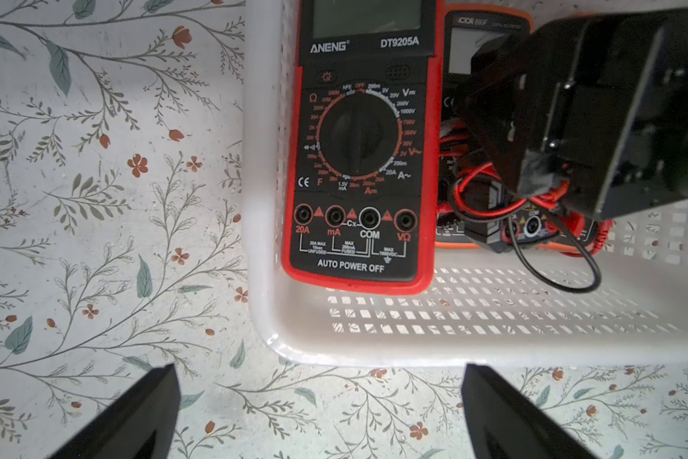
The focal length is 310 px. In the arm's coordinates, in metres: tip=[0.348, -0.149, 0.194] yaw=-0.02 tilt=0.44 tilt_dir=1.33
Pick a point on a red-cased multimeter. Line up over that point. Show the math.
Red-cased multimeter: at (360, 214)
Where the gripper would land: (295, 259)
Gap right in the picture ≈ 0.032 m
Gap up in the picture ≈ 0.045 m
Picture right, in the arm's axes = (cos(yaw), sin(yaw)) = (cos(-0.02), sin(-0.02)) = (1.000, -0.020)
Picture up, in the arm's axes = (-sin(yaw), cos(yaw)) = (0.020, 1.000)
Move = gap right · picture right + gap up · picture up = 0.032 · (1.000, -0.020) + 0.045 · (0.020, 1.000) = (0.033, 0.044) m
Target = tip + move = (0.348, -0.149) + (0.033, 0.044) = (0.381, -0.105) m
Length of the move = √(0.033² + 0.044²) = 0.055 m
Lined up already (within 0.02 m)? 0.055 ≥ 0.02, so no
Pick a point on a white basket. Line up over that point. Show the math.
White basket: at (668, 308)
Where the gripper would land: (295, 259)
Gap right in the picture ≈ 0.297 m
Gap up in the picture ≈ -0.031 m
Picture right, in the arm's axes = (cos(yaw), sin(yaw)) = (cos(-0.02), sin(-0.02)) = (1.000, -0.020)
Picture up, in the arm's axes = (-sin(yaw), cos(yaw)) = (0.020, 1.000)
Move = gap right · picture right + gap up · picture up = 0.297 · (1.000, -0.020) + (-0.031) · (0.020, 1.000) = (0.296, -0.037) m
Target = tip + move = (0.348, -0.149) + (0.296, -0.037) = (0.644, -0.186) m
Length of the move = √(0.296² + (-0.037)²) = 0.298 m
Lined up already (within 0.02 m)? 0.298 ≥ 0.02, so no
